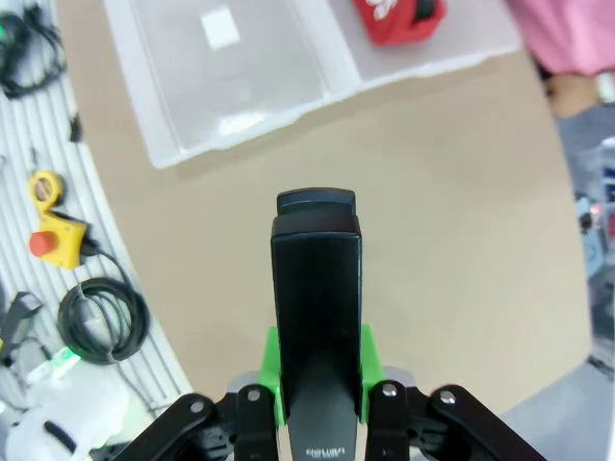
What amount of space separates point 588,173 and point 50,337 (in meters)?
1.971

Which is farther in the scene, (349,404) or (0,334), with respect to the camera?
(0,334)

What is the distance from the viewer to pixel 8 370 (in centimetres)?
55.4

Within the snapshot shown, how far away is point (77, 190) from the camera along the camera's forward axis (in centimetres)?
54.6

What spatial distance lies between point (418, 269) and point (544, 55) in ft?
1.366

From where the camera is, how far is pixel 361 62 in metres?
0.419

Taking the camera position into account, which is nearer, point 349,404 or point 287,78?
point 349,404

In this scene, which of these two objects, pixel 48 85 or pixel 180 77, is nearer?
pixel 180 77

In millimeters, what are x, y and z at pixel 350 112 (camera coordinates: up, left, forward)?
(138, -49, 427)

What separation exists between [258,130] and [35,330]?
1.883ft

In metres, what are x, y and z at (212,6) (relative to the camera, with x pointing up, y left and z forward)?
(0.275, 0.117, 0.399)

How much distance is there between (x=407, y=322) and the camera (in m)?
0.460

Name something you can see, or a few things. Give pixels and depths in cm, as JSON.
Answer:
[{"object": "black stapler", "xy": [315, 298], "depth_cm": 10.7}]

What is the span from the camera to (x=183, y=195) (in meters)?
0.427

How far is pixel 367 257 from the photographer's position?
0.447 metres

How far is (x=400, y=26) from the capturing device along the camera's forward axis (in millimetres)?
354

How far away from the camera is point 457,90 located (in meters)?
0.430

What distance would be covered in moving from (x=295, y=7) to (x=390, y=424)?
0.450 meters
